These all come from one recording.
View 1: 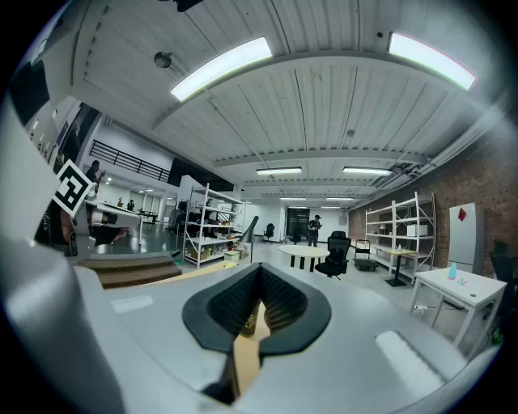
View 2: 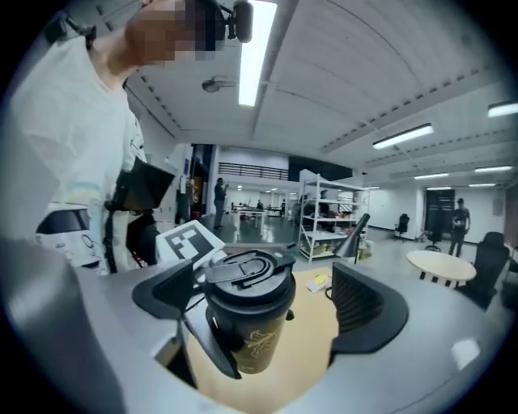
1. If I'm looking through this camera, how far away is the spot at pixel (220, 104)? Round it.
It's 153 cm away.
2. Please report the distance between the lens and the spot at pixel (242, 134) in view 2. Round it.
It's about 252 cm away.
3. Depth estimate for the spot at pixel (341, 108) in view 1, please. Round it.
The depth is 123 cm.
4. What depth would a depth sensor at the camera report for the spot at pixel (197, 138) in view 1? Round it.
It's roughly 225 cm from the lens.
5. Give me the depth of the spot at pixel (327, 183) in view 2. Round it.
Looks like 243 cm.
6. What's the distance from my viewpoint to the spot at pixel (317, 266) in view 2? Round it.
The depth is 220 cm.
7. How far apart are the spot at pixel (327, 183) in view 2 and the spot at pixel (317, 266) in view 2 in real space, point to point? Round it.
That's roughly 174 cm.
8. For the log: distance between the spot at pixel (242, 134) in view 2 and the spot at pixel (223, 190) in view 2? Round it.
That's roughly 171 cm.
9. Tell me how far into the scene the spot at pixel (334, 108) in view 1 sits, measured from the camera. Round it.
Roughly 127 cm from the viewpoint.
